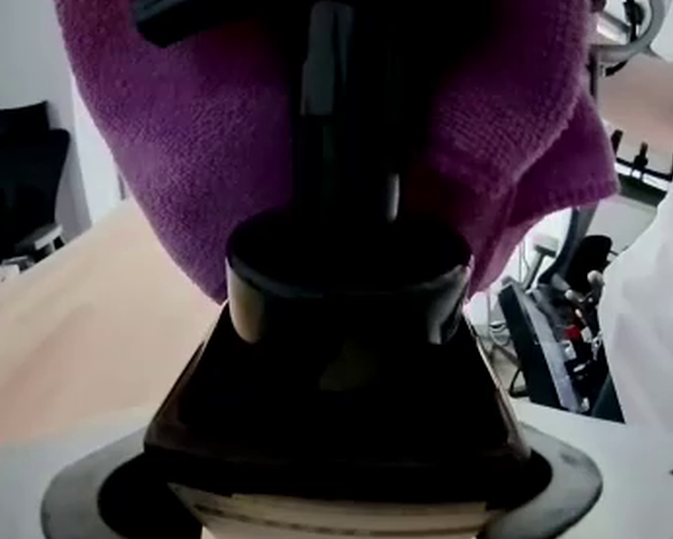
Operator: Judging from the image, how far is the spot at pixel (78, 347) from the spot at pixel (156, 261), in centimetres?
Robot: Approx. 20.1 cm.
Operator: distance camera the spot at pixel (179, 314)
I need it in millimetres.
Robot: Approx. 344 mm.
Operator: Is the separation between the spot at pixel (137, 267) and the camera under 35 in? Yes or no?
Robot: Yes.
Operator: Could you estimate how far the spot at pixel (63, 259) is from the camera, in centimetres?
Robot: Approx. 40.0 cm.
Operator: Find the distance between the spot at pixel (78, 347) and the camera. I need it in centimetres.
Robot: Approx. 26.6 cm.
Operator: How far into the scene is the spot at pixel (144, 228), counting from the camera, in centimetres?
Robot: Approx. 53.3 cm.
